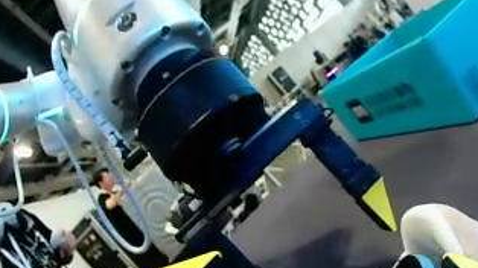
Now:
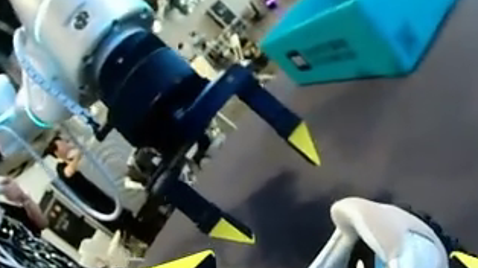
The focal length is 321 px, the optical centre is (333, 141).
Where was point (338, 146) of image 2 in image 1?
[404, 199]
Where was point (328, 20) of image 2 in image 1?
[393, 62]
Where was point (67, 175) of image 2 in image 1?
[108, 207]
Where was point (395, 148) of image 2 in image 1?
[461, 193]
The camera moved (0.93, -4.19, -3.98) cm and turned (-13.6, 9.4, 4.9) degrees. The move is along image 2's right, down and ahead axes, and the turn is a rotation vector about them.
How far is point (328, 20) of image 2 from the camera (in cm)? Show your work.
In image 1: (393, 62)
Lens distortion: too large to triangulate
Depth ~ 46.6 cm
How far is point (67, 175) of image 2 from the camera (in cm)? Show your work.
In image 1: (108, 207)
Lens distortion: too large to triangulate
Depth ~ 225.7 cm
